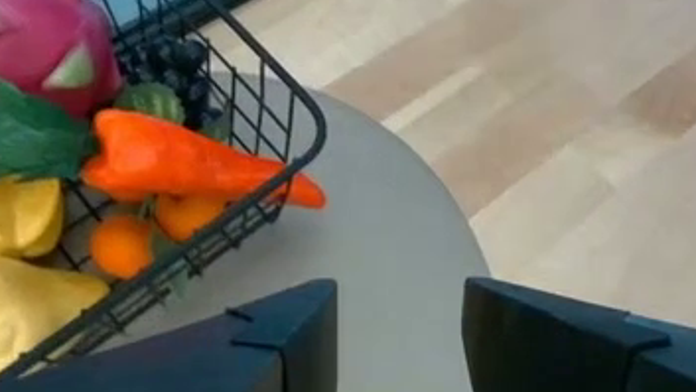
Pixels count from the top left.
farther from camera: the spot at pixel (357, 310) or the spot at pixel (318, 26)? Answer in a sentence.
=> The farther one is the spot at pixel (318, 26).
How far is the spot at pixel (316, 221) from me, looking through this camera? Answer in a sentence.
=> It's about 42.0 centimeters away.
Which lies at the greater depth: the spot at pixel (373, 162) or the spot at pixel (639, 10)? Tell me briefly.
=> Farther: the spot at pixel (639, 10)
Now find how far the spot at pixel (671, 103) is from the spot at pixel (357, 310). Answer in a sentence.
=> My estimate is 28.9 centimeters.
Could you estimate how far the spot at pixel (671, 103) is from the camera? Answer in a sentence.
=> The depth is 48.3 centimeters.
Camera distance of the spot at pixel (673, 259)? Answer in a sentence.
=> I'd estimate 42.6 centimeters.
